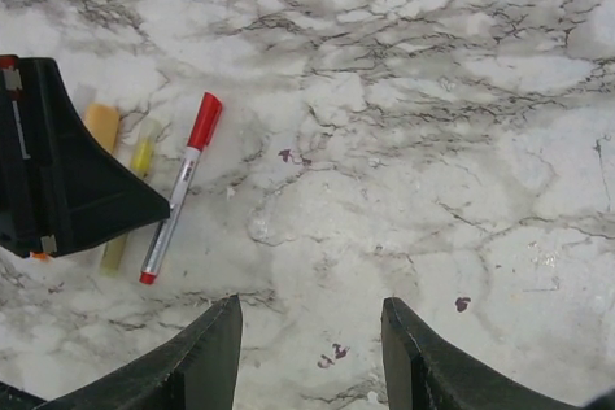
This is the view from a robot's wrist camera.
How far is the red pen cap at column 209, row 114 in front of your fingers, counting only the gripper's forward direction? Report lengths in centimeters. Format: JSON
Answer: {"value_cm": 22.1}
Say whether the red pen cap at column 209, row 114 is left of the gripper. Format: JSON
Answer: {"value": true}
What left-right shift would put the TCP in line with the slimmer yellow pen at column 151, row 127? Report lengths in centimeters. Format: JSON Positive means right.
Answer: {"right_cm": -12.5}
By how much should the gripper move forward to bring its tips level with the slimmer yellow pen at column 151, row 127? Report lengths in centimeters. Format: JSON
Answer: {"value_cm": 22.8}
